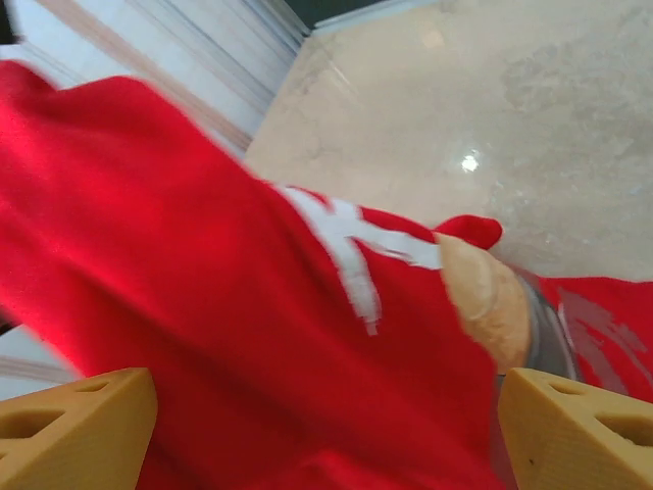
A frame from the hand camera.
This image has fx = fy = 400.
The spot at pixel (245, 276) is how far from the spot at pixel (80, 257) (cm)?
Just about 3.5 cm.
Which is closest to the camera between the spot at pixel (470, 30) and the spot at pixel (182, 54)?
That's the spot at pixel (470, 30).
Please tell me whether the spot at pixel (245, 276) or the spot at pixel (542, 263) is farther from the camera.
The spot at pixel (542, 263), I'd say.
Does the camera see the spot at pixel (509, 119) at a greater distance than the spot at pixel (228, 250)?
Yes.
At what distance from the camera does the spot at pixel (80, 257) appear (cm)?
I'd say 8.5 cm.
